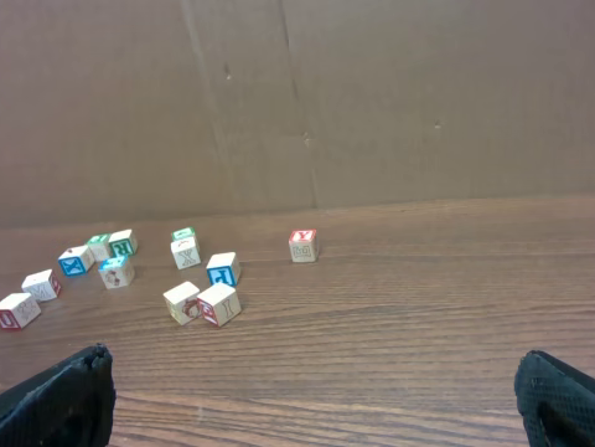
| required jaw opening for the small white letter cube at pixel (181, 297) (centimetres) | 3 |
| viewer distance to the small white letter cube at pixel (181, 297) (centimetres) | 42 |
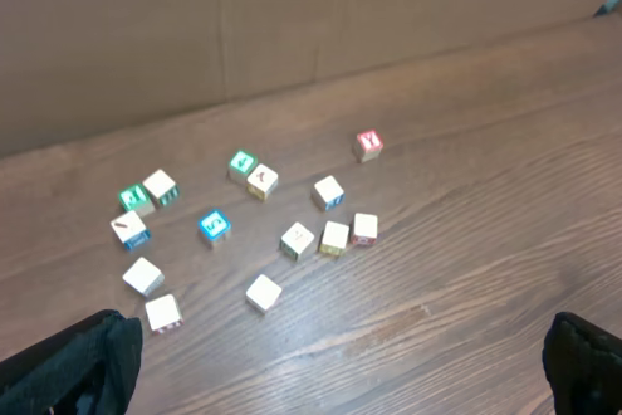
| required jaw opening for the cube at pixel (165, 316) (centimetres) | 3 |
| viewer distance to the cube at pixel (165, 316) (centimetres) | 44 |
